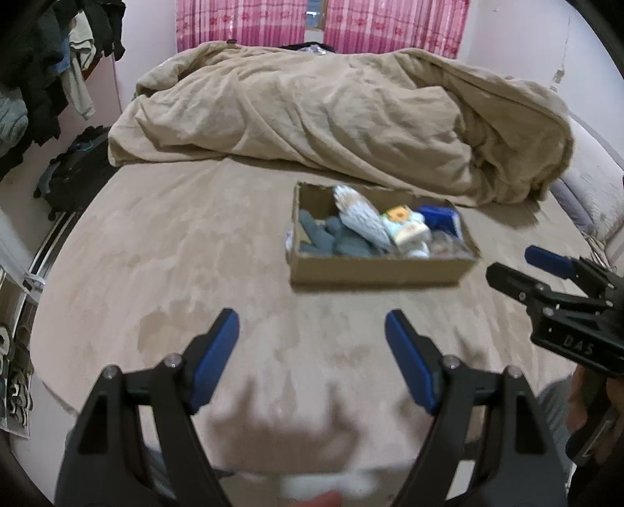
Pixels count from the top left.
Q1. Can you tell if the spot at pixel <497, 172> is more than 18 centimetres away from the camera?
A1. Yes.

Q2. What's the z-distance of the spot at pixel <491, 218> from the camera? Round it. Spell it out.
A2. Forty-five centimetres.

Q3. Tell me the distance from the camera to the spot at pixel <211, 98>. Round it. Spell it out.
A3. Thirty-seven centimetres.

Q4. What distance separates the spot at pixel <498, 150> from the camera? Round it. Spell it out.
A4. Thirty-eight centimetres.

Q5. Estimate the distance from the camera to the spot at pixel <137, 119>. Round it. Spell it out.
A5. Forty centimetres.

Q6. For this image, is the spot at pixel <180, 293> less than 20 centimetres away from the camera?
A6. No.

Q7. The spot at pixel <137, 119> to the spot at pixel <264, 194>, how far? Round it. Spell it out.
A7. Forty centimetres.

